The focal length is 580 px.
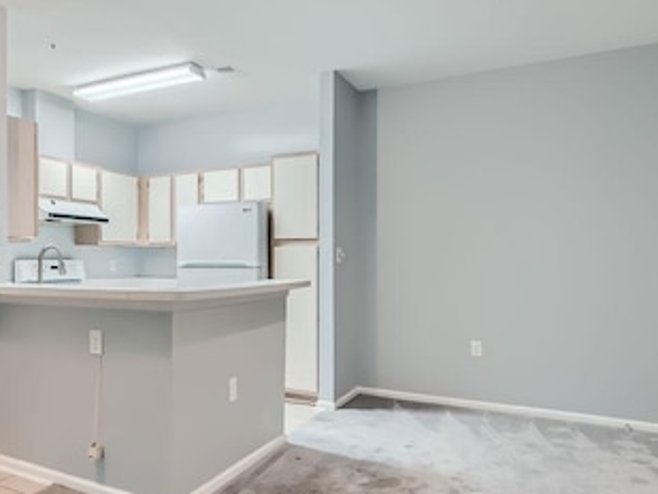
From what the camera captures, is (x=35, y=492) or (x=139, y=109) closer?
(x=35, y=492)

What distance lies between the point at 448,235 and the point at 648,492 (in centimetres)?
230

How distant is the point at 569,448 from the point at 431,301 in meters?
1.52

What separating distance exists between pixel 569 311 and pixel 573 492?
177 cm

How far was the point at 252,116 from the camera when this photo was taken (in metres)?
5.93

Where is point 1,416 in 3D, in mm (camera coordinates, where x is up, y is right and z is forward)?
(-953, -1833, 2930)

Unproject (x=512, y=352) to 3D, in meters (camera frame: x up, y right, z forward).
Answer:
(-0.83, 1.36, 4.90)

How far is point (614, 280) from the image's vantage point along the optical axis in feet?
15.3

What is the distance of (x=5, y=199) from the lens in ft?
10.2

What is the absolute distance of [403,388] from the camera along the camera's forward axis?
17.0 ft

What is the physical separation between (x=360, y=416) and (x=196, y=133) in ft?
11.2

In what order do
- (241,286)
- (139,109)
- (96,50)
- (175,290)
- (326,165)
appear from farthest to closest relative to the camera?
1. (139,109)
2. (326,165)
3. (96,50)
4. (241,286)
5. (175,290)

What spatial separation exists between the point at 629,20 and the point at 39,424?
428 cm

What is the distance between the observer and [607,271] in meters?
4.69

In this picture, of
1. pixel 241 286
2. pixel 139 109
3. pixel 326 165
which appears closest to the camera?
pixel 241 286

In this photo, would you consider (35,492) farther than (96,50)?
No

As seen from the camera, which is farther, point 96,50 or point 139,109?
point 139,109

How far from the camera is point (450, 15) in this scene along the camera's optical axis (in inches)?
152

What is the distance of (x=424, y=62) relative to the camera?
4695 mm

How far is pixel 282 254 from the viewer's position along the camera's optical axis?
519 cm

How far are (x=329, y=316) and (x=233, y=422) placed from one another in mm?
1803

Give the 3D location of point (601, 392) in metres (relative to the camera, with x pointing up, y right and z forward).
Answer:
(-1.07, 1.90, 4.68)

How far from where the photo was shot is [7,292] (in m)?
2.78
